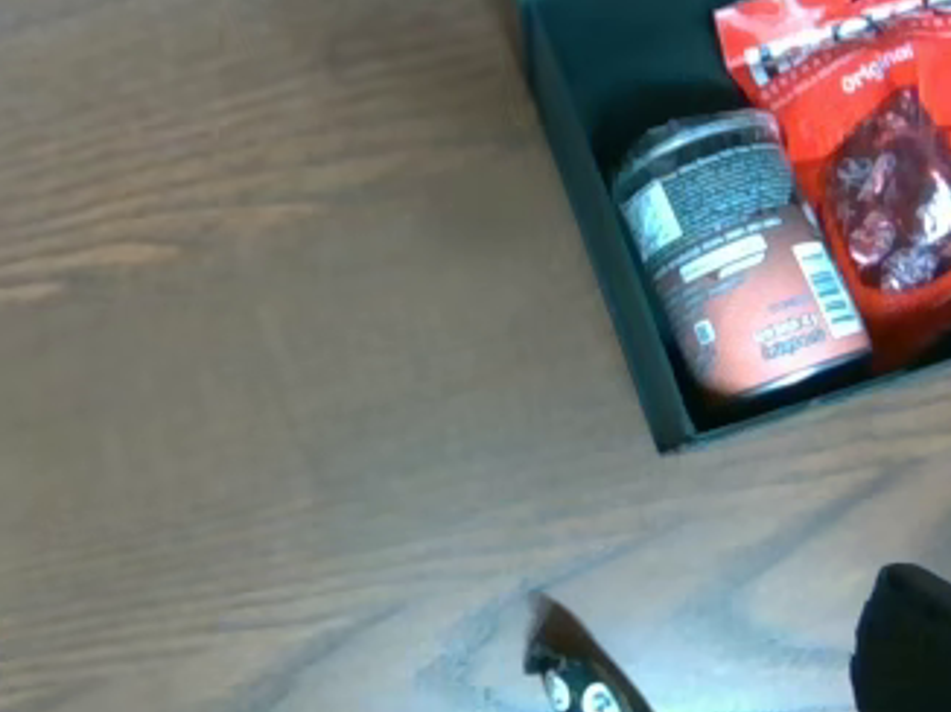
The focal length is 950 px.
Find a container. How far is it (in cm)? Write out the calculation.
Location: (719, 220)
Edges: (676, 119), (790, 385)
Size in pixels = sqrt((790 - 676)^2 + (385 - 119)^2) = 289 px
Actual size ≈ 10.8 cm
Depth = focal length * actual size / size in pixels = 950 * 10.8 / 289 = 35.5 cm
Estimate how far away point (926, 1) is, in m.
0.391
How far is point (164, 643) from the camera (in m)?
0.417
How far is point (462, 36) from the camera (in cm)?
45.6
